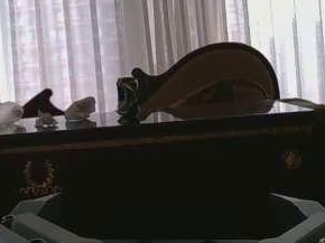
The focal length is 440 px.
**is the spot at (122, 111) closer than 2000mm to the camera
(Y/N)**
Y.

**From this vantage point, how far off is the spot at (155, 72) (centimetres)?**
308.2cm.

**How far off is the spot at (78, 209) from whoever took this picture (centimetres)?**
94.2cm.

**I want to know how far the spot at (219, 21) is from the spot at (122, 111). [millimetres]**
2190mm.

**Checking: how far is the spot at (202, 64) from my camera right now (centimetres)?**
248.6cm.

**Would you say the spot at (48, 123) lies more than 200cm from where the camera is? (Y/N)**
N.

